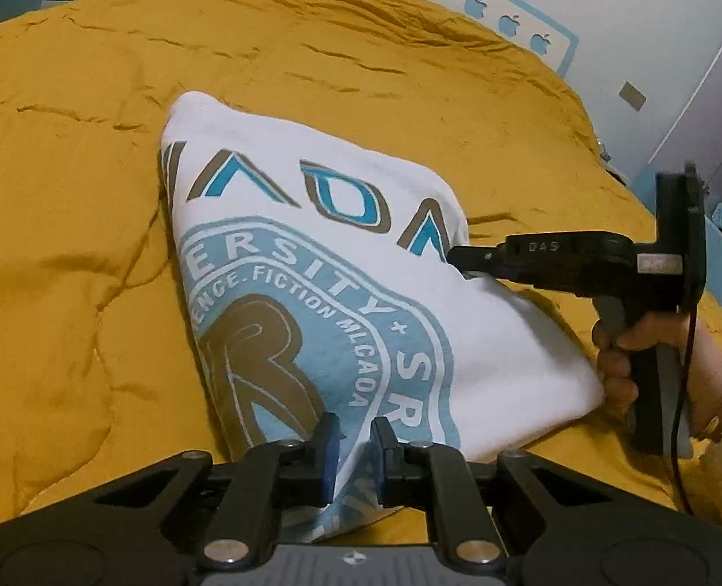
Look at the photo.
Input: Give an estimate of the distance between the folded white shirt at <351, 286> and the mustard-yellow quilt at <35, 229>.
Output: Around 14.9cm.
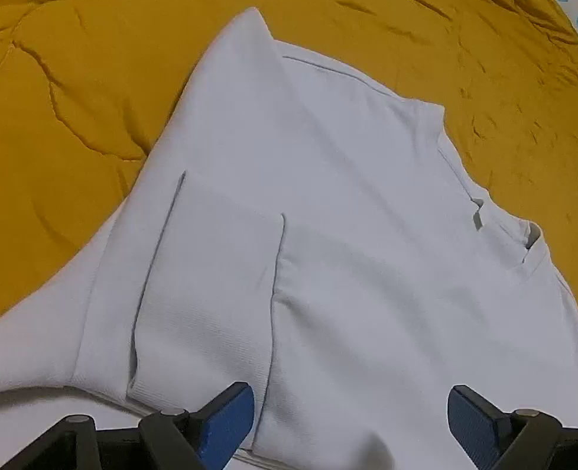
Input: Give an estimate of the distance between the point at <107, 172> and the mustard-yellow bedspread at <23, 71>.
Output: Around 6.4cm.
